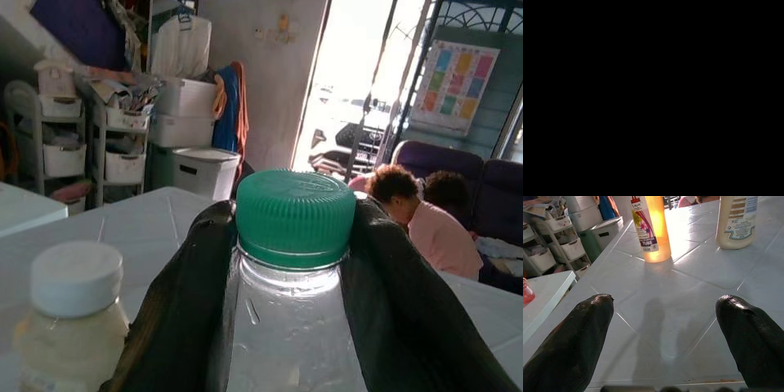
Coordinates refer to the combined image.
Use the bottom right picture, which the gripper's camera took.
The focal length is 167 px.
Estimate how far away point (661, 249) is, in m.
0.30
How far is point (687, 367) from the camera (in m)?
0.14
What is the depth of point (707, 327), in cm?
16.4
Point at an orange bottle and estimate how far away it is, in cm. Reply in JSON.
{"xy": [654, 229], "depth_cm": 27.3}
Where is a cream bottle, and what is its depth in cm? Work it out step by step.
Position in the image: (737, 220)
Edges: (718, 221), (755, 223)
Apparent size = sqrt((755 - 718)**2 + (223 - 221)**2) = 37 px
Physical size ~ 5.8 cm
Distance from the camera = focal length * physical size / apparent size = 167 * 5.8 / 37 = 26.2 cm
